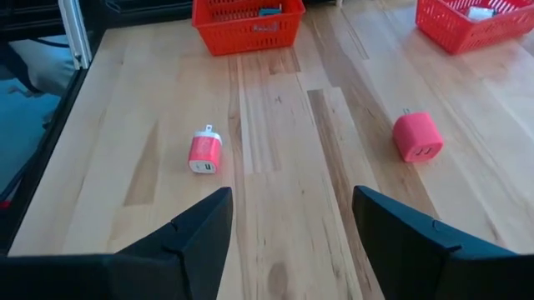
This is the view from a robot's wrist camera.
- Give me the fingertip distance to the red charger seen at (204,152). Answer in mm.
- about 181 mm
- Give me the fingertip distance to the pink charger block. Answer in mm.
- about 202 mm
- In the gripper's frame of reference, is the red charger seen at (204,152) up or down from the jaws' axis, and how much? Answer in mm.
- down by 43 mm
